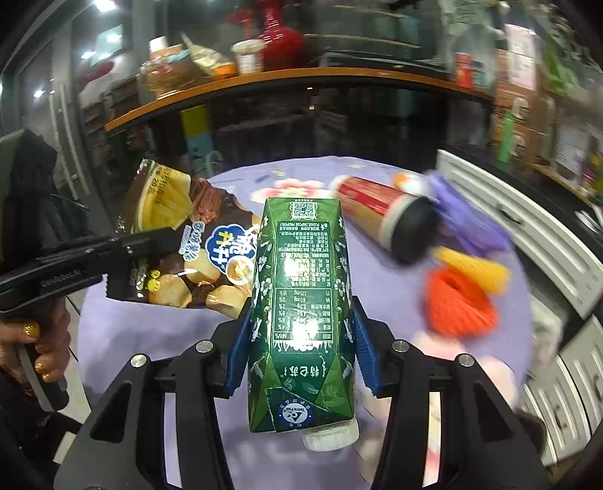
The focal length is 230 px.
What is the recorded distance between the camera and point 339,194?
35.3 centimetres

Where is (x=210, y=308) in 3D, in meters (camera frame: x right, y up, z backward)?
(-0.063, -0.044, -0.147)

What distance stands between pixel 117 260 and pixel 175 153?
1078 mm

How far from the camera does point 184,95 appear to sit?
1.663 ft

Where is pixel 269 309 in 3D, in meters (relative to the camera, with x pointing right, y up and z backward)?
(-0.014, -0.028, -0.094)

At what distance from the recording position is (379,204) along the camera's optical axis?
0.893 ft

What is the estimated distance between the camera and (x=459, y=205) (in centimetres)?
23.9

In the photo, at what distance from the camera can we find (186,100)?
53.4 cm

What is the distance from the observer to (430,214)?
0.236 m

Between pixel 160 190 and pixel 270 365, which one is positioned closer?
pixel 270 365

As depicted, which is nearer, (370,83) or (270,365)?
(270,365)

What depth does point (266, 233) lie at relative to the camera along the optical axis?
114 millimetres

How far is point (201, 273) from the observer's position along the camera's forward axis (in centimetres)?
14.9

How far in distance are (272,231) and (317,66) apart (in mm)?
792

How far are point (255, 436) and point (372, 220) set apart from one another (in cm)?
26.5

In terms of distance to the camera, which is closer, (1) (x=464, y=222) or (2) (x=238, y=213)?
(2) (x=238, y=213)

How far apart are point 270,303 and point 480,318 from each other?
19.8 centimetres

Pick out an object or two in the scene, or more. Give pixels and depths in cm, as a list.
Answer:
- green drink carton (302, 283): 9.9 cm
